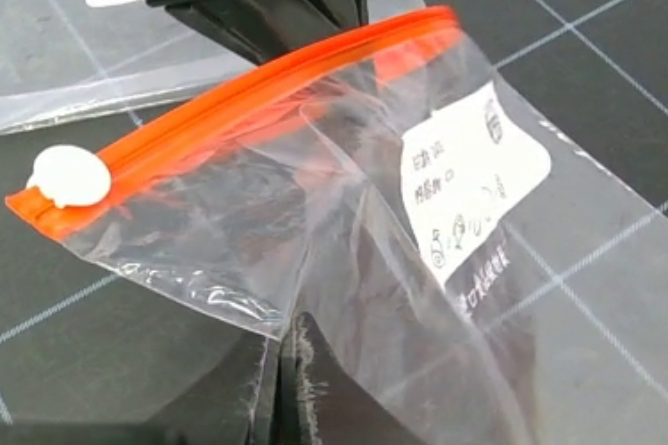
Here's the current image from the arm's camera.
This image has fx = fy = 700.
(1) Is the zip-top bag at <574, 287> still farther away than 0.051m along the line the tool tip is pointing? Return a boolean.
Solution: True
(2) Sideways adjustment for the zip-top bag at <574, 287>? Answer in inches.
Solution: right 4.7
